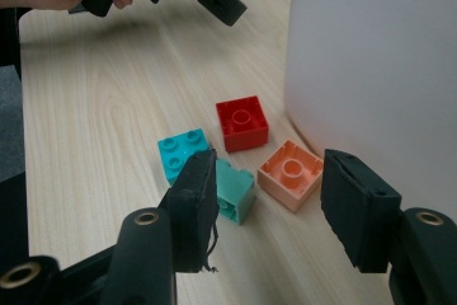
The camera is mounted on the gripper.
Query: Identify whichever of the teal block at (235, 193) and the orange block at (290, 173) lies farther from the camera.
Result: the orange block
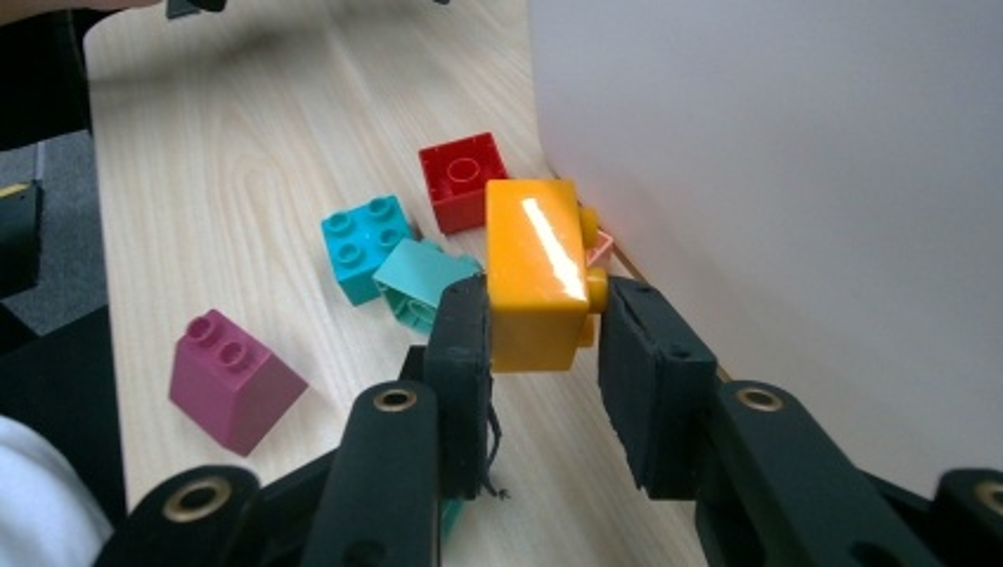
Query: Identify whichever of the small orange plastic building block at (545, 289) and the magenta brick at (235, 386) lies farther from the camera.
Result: the magenta brick
